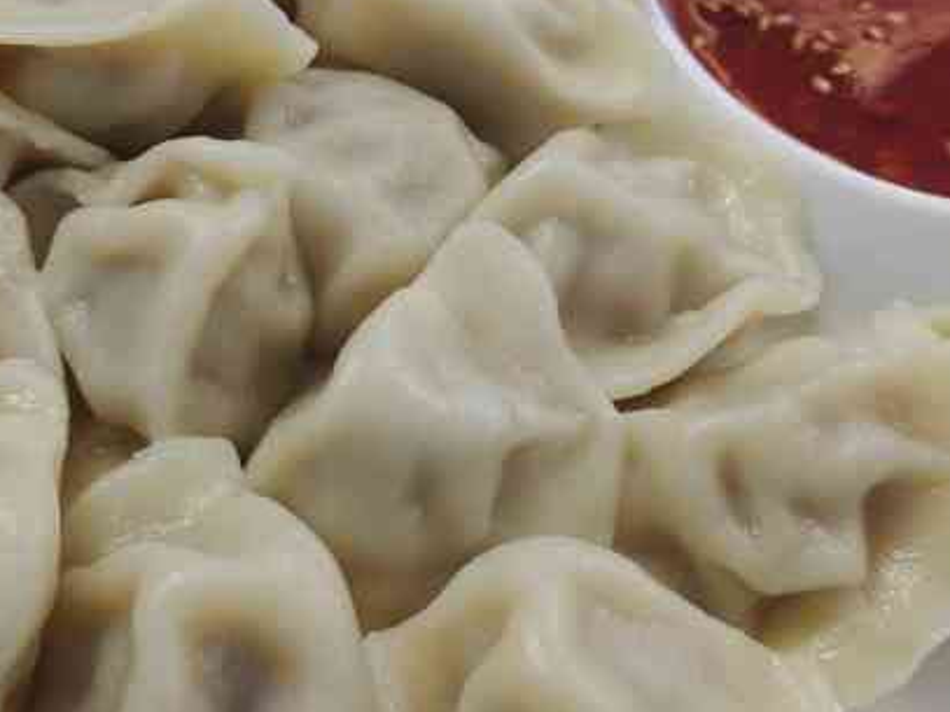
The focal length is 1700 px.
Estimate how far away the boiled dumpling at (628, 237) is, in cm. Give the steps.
Edges: (547, 139), (700, 364)
True span ≈ 3.8 cm
Apparent span = √((700 - 547)² + (364 - 139)²) = 272 px
Distance from the camera = focal length · true span / apparent span = 1700 · 3.8 / 272 = 23.8 cm
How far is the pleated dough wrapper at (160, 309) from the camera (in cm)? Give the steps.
Edges: (182, 139), (180, 436)
True span ≈ 4.0 cm
Apparent span = √((182 - 180)² + (436 - 139)²) = 297 px
Distance from the camera = focal length · true span / apparent span = 1700 · 4.0 / 297 = 22.9 cm
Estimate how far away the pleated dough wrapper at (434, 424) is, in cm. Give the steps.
Edges: (261, 494), (540, 266)
True span ≈ 4.5 cm
Apparent span = √((540 - 261)² + (494 - 266)²) = 360 px
Distance from the camera = focal length · true span / apparent span = 1700 · 4.5 / 360 = 21.2 cm
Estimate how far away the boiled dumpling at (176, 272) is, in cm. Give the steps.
Edges: (182, 139), (180, 437)
True span ≈ 4.0 cm
Apparent span = √((182 - 180)² + (437 - 139)²) = 298 px
Distance from the camera = focal length · true span / apparent span = 1700 · 4.0 / 298 = 22.8 cm
